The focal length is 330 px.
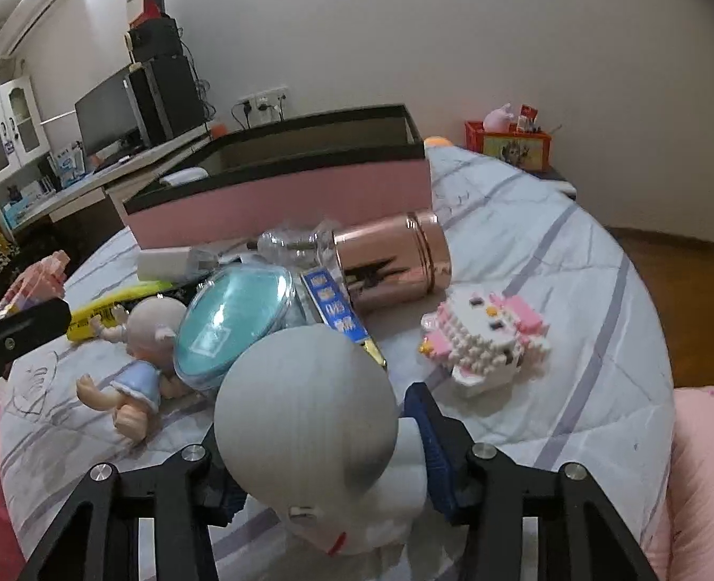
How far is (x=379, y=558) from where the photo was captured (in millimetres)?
75

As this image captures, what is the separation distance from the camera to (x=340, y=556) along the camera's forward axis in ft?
0.25

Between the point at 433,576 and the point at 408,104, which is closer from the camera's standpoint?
the point at 433,576

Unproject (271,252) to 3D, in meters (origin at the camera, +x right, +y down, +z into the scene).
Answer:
(-0.057, -0.025, 0.212)

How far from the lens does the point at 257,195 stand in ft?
0.78

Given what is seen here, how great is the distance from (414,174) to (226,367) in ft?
0.58

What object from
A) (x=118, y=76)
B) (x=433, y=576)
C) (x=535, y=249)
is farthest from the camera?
(x=118, y=76)

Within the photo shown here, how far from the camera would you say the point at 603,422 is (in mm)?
95

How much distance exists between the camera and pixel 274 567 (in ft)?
0.24

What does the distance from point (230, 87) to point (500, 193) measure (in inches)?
56.40

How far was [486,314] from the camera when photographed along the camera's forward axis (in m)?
0.12

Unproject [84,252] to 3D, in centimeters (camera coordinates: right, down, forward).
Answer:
(-189.9, -29.9, 170.3)

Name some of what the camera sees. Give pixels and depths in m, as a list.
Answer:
- teal oval case (231, 321): 0.136 m
- baby doll (141, 364): 0.131 m
- copper cylinder (390, 258): 0.148 m
- pink-and-white brick cat (486, 337): 0.111 m

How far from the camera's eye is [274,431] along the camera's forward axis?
62mm

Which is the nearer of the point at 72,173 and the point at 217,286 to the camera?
the point at 217,286

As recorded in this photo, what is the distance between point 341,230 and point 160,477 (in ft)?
0.42

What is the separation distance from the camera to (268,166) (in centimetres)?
22.4

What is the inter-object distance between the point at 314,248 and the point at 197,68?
1.54m
